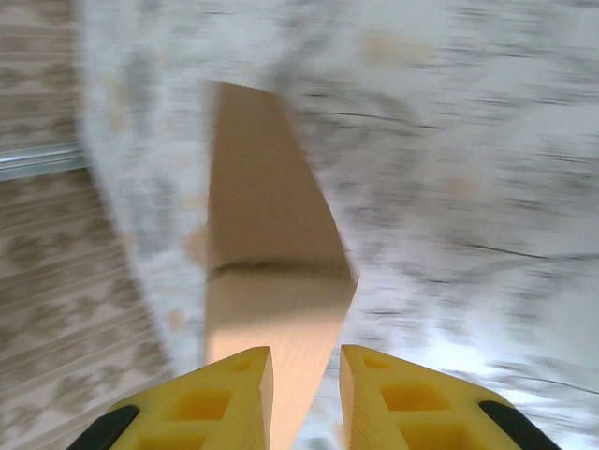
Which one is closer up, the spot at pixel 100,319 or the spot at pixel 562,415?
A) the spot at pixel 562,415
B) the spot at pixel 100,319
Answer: A
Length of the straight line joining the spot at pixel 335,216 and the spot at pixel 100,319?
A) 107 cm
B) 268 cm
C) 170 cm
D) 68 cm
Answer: D
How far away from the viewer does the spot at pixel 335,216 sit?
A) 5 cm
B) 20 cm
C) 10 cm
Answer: B
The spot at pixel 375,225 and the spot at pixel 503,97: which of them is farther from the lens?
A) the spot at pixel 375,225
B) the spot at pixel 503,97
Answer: A
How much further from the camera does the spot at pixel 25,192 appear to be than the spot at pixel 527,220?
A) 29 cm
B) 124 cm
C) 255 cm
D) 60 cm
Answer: D
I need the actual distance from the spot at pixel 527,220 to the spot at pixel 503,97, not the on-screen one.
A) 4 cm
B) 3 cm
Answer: A
